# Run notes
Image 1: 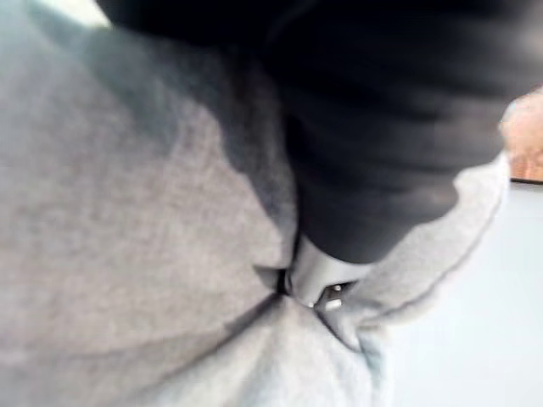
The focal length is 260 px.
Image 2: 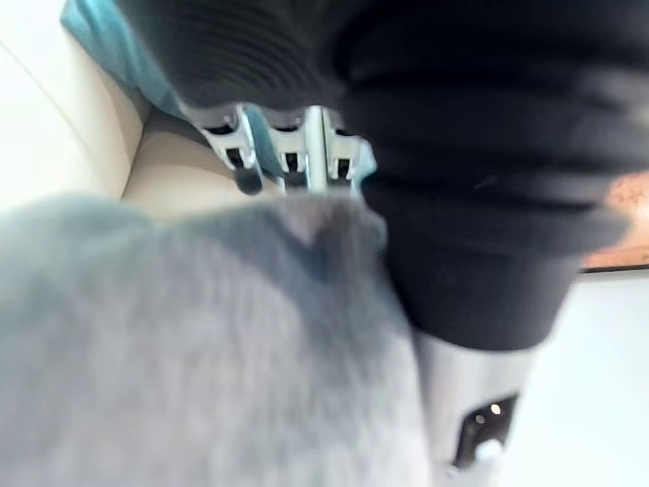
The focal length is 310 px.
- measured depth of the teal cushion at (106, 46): 15 inches
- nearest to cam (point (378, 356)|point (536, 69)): Point (536, 69)
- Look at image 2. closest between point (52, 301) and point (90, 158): Point (52, 301)
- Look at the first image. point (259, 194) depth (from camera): 3 inches
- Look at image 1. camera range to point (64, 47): 2 inches
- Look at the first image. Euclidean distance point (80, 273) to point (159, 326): 1 inch
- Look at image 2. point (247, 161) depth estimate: 6 inches
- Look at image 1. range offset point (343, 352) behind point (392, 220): 2 inches
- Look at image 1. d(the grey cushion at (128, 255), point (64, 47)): 2 inches
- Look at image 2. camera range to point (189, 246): 3 inches
